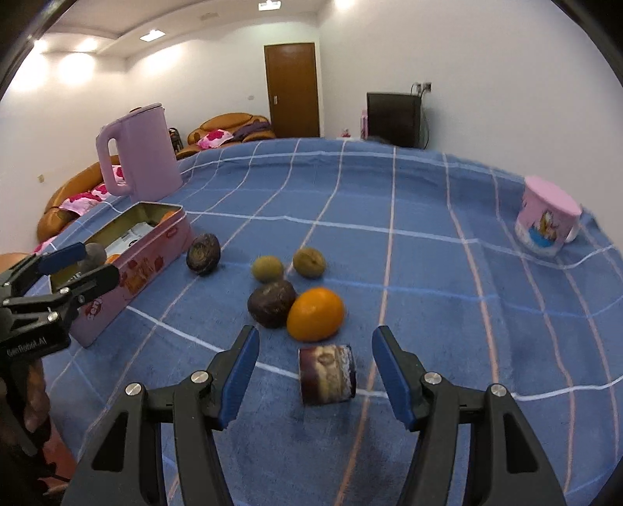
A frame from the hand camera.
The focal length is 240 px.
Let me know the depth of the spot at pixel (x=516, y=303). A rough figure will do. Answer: 16 centimetres
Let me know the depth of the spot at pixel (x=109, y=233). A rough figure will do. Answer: 26 centimetres
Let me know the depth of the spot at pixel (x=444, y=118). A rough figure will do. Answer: 111 centimetres
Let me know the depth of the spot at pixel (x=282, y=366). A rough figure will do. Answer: 15 centimetres
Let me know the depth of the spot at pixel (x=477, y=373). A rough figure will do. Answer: 12 centimetres
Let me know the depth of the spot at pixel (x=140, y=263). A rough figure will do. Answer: 20 centimetres
